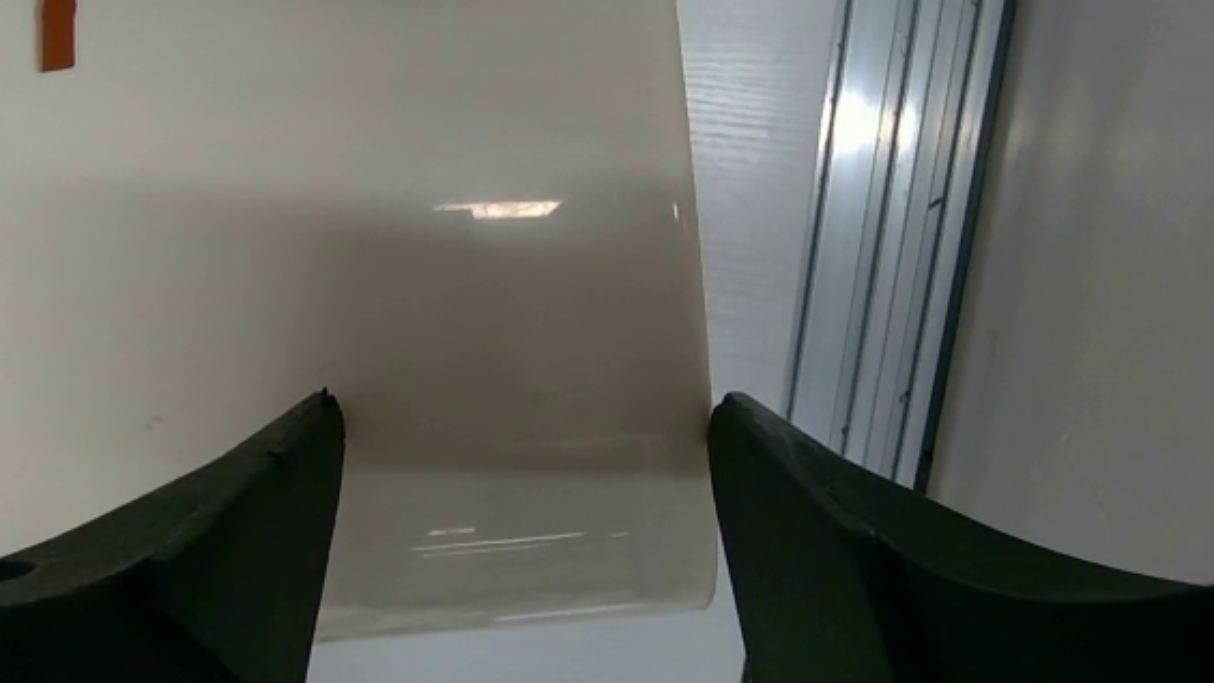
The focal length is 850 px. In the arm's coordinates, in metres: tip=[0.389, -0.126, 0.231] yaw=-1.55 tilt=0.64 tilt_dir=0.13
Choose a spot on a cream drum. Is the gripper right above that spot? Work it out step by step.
Cream drum: at (269, 151)
Going straight down, the gripper lands at: (526, 410)
Gap right in the image ≈ -0.043 m
Gap up in the image ≈ 0.045 m
Image right, in the arm's axes = (cos(yaw), sin(yaw)) = (cos(-1.55), sin(-1.55)) = (0.021, -1.000)
Image up, in the arm's axes = (-sin(yaw), cos(yaw)) = (1.000, 0.021)
Move = gap right · image right + gap up · image up = -0.043 · (0.021, -1.000) + 0.045 · (1.000, 0.021) = (0.044, 0.044) m
New position = tip + move = (0.389, -0.126) + (0.044, 0.044) = (0.433, -0.082) m
Length of the move = √(0.044² + 0.044²) = 0.062 m
Lined up (within 0.02 m)? 0.062 ≥ 0.02, so no
